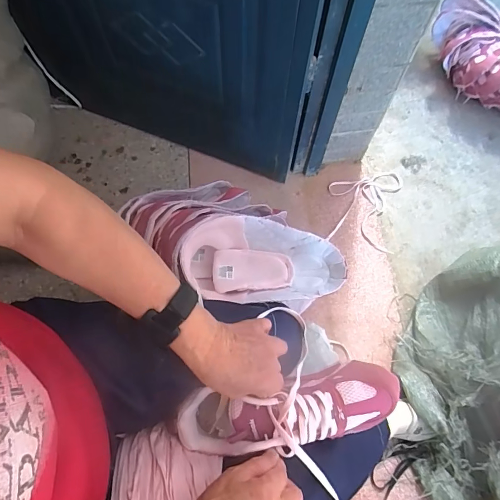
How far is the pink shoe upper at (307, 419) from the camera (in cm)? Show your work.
Endpoints: (176, 433), (399, 391)
Actual size ≈ 27.0 cm
Size in pixels = √((399 − 176)² + (433 − 391)²) = 227 px
Focal length ≈ 380 px
Distance = focal length × actual size ÷ size in pixels = 380 × 27.0 ÷ 227 = 45.2 cm
